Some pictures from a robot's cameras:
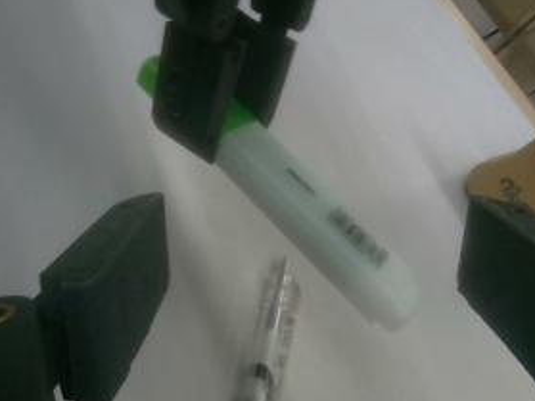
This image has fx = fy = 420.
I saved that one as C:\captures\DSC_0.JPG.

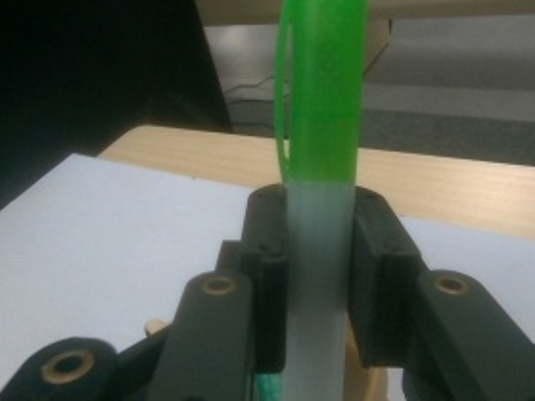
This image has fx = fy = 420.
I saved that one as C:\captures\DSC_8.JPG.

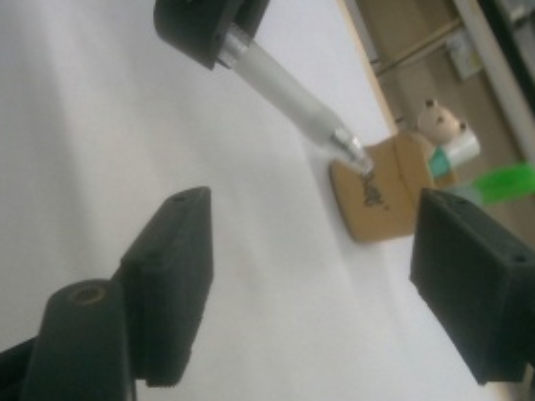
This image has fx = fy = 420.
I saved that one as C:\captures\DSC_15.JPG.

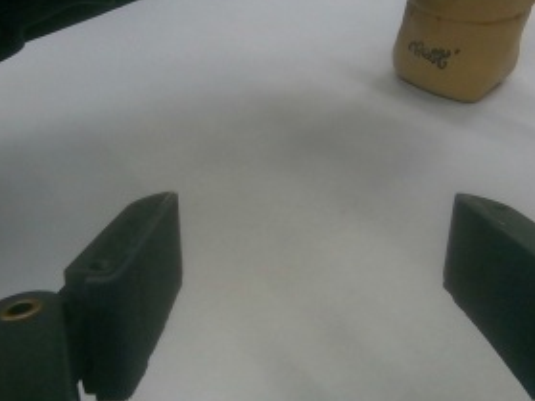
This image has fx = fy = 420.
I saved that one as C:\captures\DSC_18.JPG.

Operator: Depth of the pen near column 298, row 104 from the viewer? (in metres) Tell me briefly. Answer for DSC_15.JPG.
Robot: 0.133 meters from the camera.
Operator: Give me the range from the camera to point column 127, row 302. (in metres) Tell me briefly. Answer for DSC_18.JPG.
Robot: I'd say 0.070 meters.
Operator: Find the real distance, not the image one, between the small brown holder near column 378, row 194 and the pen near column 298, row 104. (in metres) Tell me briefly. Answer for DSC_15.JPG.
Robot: It comes to 0.186 meters.
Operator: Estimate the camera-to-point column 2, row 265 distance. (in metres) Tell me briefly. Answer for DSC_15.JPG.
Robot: That's 0.142 meters.
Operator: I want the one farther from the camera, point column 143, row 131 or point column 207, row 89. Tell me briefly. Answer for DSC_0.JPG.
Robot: The more distant is point column 143, row 131.
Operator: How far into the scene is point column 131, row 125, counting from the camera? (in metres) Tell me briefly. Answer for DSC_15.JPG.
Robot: I'd say 0.205 meters.
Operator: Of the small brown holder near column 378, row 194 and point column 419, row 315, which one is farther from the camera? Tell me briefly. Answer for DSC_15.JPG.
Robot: The more distant is point column 419, row 315.
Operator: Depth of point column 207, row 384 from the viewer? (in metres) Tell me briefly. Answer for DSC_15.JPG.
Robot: Point column 207, row 384 sits about 0.184 meters away.
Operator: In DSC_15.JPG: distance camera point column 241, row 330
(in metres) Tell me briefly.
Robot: I'd estimate 0.210 meters.
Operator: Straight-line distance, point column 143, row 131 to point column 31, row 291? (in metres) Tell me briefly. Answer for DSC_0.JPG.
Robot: Approximately 0.091 meters.
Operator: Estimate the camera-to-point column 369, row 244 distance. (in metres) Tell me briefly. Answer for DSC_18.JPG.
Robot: About 0.217 meters.
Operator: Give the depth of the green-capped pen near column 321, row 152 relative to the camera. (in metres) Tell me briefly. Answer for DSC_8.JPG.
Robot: The depth is 0.077 meters.
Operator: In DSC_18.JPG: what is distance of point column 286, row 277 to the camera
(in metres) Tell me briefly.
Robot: Close to 0.210 meters.
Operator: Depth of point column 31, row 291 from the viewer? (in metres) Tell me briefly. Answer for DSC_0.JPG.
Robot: 0.154 meters from the camera.
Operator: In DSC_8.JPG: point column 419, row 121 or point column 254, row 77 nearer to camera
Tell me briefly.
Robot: Point column 419, row 121 is the nearer one.
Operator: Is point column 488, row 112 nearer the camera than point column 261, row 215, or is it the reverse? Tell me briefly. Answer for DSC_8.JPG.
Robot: Pretty sure it's point column 261, row 215.
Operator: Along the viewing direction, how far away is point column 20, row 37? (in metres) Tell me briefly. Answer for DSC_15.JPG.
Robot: I'd say 0.177 meters.
